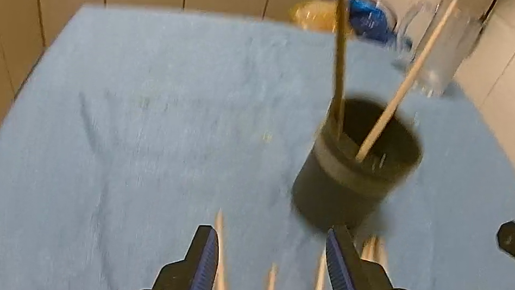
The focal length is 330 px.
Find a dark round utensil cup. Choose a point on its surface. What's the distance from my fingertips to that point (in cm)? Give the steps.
Where the fingertips would meet: pixel (272, 235), depth ~ 13.1 cm
Dark round utensil cup: pixel (337, 189), depth ~ 24.5 cm
Ahead = object depth - fingertip depth = 24.5 - 13.1 = 11.4 cm
Right of the fingertips ~ 4.8 cm
Down from the fingertips ~ -0.4 cm
Distance = sqrt(ahead**2 + right**2 + down**2) = sqrt(11.4**2 + 4.8**2 + (-0.4)**2) = 12.4 cm
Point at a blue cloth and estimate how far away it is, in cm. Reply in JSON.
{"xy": [150, 121], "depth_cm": 32.8}
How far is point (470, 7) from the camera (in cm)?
68.0
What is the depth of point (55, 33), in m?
1.305
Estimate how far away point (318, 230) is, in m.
0.285
